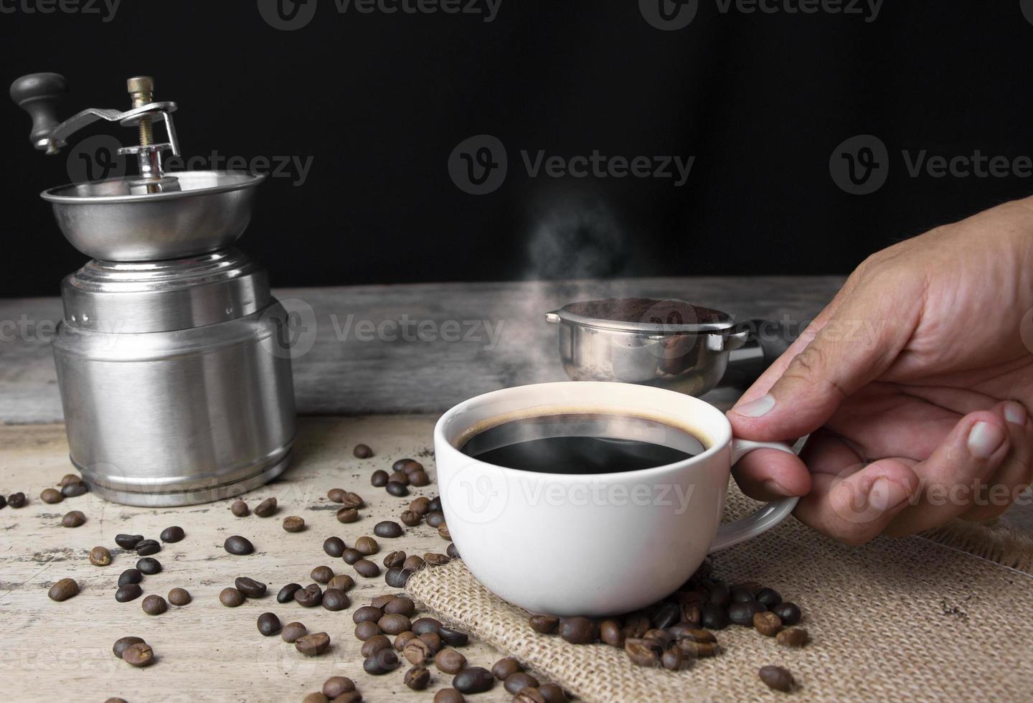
1. How far is the cup handle near (762, 514) from me, looking through this camera?
A: 218 centimetres
B: 25 centimetres
C: 51 centimetres
D: 105 centimetres
C
2. How far is the white ceramic coffee cup from me, looking through this camera?
A: 177 centimetres
B: 90 centimetres
C: 346 centimetres
D: 46 centimetres
D
3. How far is the spot at (508, 445) from me, looking through this camera?
A: 73 centimetres
B: 51 centimetres
B
4. How far is the spot at (94, 411) from me, looking through this camera?
A: 62 centimetres
B: 129 centimetres
C: 267 centimetres
A
5. How far is the spot at (204, 397) from me, looking through this camera?
A: 62 centimetres
B: 34 centimetres
A
